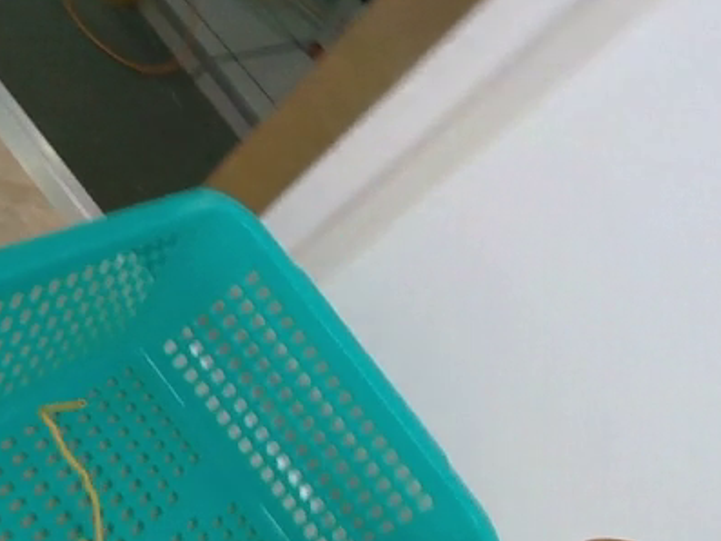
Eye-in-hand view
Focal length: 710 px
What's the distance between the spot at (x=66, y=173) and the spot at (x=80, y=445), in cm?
The distance of the spot at (x=66, y=173) from the spot at (x=80, y=445) is about 22.0cm.
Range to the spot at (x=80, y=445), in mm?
In this image, the depth of the spot at (x=80, y=445) is roughly 344mm.
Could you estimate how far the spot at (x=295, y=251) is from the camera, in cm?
The estimated depth of the spot at (x=295, y=251) from the camera is 50.9cm.
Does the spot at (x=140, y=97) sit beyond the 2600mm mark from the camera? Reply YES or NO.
NO
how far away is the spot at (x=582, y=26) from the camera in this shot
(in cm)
Relative to the camera, the spot at (x=582, y=26) sits at a depth of 40.5cm.
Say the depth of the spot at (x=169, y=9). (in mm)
The range from the camera to the spot at (x=169, y=9) is 2362mm.
